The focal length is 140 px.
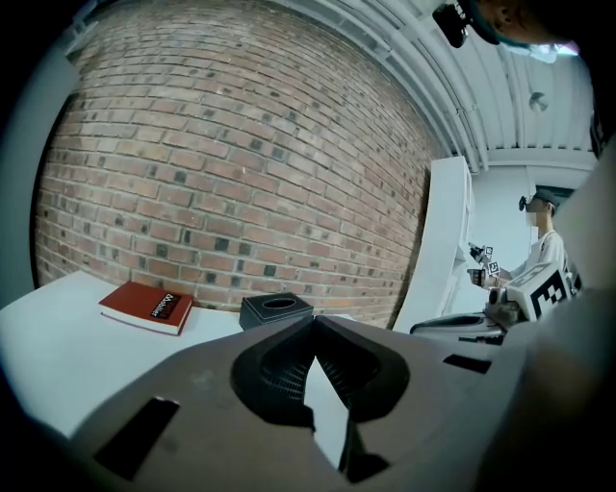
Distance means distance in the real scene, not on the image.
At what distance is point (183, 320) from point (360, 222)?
75.4 cm

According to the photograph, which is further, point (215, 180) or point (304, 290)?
point (304, 290)

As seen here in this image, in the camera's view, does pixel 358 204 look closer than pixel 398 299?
Yes

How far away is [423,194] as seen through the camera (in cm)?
92.0

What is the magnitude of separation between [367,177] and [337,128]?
0.263 m

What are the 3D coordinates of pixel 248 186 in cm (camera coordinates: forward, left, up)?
(42.3, 19.8, 18.9)

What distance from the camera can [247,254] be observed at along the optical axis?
45.8cm

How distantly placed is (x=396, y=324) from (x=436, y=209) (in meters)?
0.846

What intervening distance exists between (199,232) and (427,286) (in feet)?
3.881

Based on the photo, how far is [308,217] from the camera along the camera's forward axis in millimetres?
536

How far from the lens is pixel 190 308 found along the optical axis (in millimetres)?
362

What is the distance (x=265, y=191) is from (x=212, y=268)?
305 mm

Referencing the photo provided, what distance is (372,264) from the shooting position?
74.1cm

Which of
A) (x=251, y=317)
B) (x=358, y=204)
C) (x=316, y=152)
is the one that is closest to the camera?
(x=251, y=317)

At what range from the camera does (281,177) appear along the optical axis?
464 mm

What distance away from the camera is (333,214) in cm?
58.3

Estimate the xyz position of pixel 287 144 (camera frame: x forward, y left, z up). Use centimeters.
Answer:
(45.0, 8.4, 36.1)

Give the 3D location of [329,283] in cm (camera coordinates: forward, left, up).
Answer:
(63.3, -8.4, -17.0)

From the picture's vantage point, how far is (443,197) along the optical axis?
75.5cm

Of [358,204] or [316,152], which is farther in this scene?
[358,204]

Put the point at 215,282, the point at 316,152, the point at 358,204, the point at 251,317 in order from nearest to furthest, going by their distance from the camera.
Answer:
the point at 251,317
the point at 215,282
the point at 316,152
the point at 358,204

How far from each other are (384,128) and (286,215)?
0.780 meters

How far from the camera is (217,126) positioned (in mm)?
335
